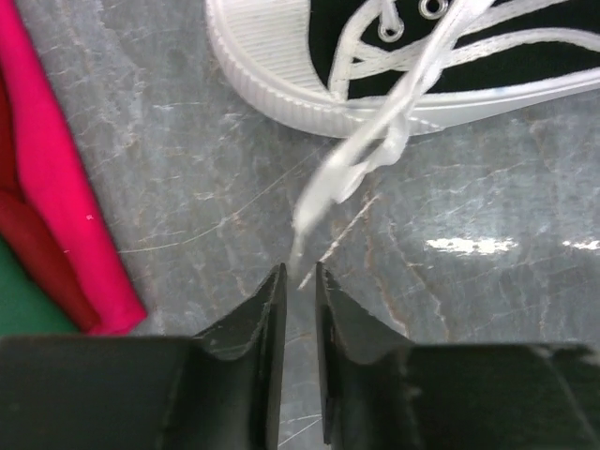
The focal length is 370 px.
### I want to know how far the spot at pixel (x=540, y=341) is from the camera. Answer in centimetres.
18.0 cm

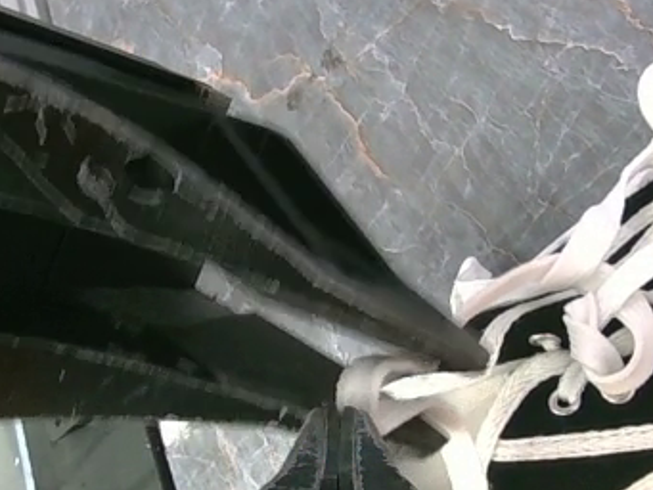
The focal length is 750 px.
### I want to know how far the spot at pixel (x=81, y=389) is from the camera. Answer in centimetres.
14.2 cm

